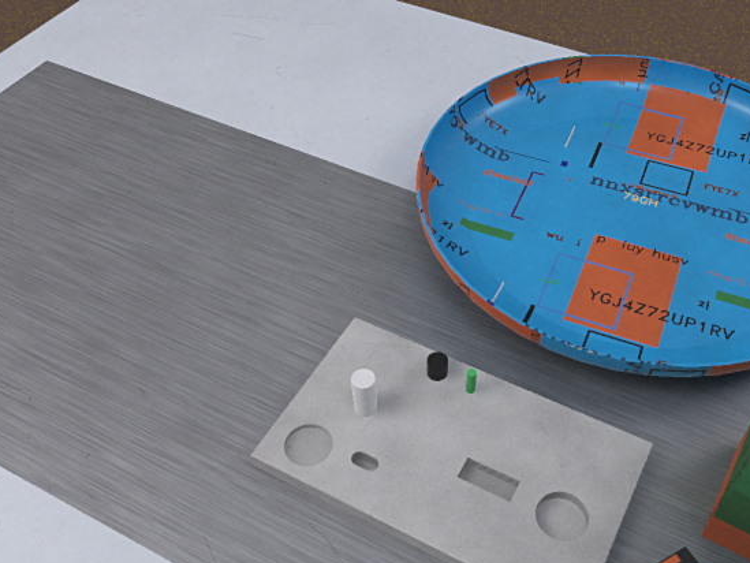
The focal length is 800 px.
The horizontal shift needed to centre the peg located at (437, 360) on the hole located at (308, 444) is 7.3 centimetres.
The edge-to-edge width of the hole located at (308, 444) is 2.3 centimetres.
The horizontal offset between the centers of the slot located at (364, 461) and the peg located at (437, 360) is 6.1 centimetres.
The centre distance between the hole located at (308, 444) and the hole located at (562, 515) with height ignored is 12.0 centimetres.
